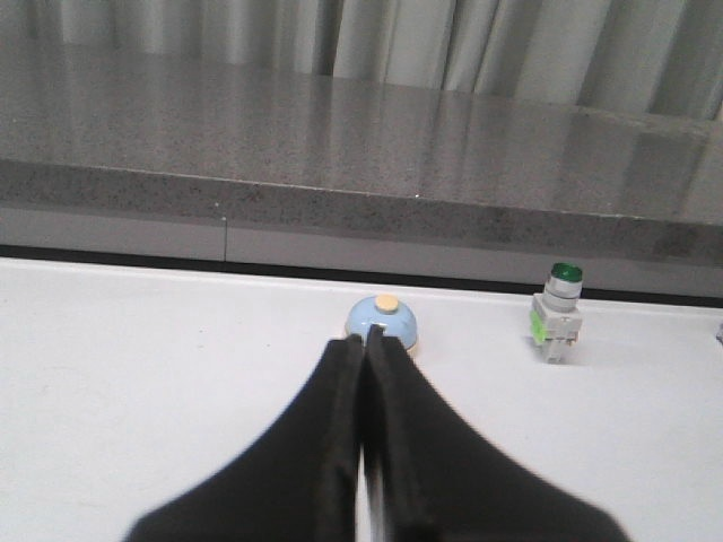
Prompt: From this vantage point, how far off is the surface at (191, 341)? No need to be exact.
Response: Roughly 435 millimeters from the viewpoint.

Prompt: Would you say the surface at (618, 482) or the surface at (625, 108) is farther from the camera?
Response: I'd go with the surface at (625, 108).

Prompt: Tell which is farther away: the surface at (298, 186) or the surface at (105, 375).
Response: Farther: the surface at (298, 186)

Prompt: Which sits closer to the camera, the surface at (511, 302) or the surface at (273, 42), in this frame?
Response: Pretty sure it's the surface at (511, 302).

Prompt: distance between the surface at (191, 341) and the surface at (105, 375)? No need to be exact.
Response: That's roughly 66 millimeters.

